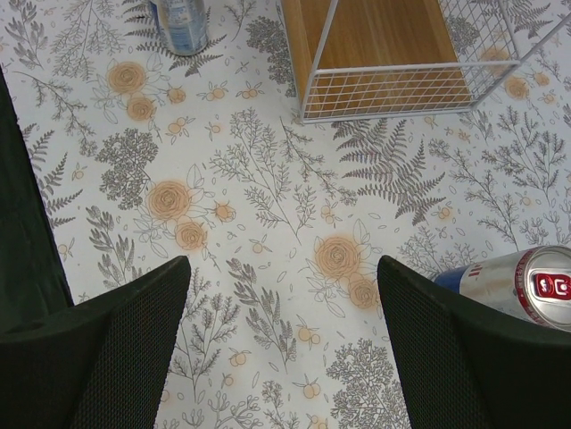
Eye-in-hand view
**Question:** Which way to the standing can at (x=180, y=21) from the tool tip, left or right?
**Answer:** Left.

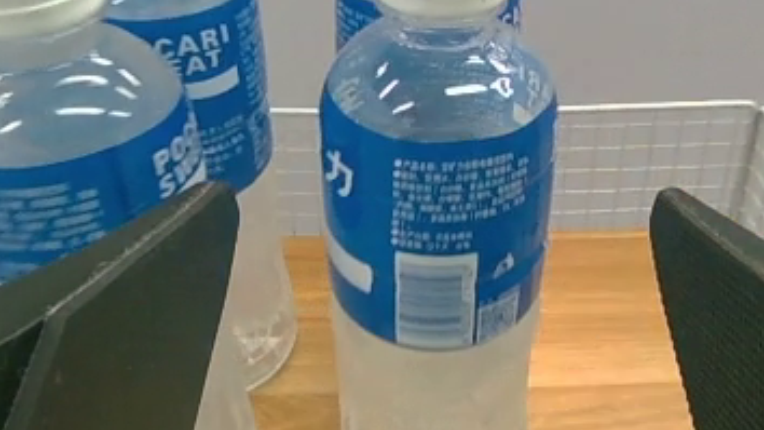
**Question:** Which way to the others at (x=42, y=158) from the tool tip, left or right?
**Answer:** Left.

